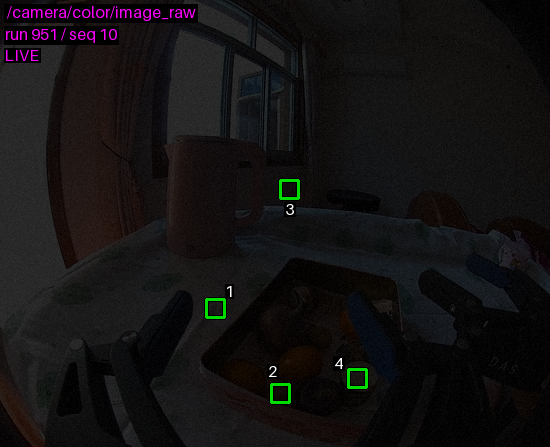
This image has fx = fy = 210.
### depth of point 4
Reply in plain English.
From the lens, point 4 is about 0.12 metres away.

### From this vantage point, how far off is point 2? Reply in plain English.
The camera is separated from point 2 by 0.12 metres.

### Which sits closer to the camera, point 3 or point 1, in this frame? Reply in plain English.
For point 3 versus point 1, closer to the camera is point 1.

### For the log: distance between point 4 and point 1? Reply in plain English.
From point 4 to point 1 it is 0.18 metres.

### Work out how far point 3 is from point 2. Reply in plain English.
The distance from point 3 to point 2 is 2.16 metres.

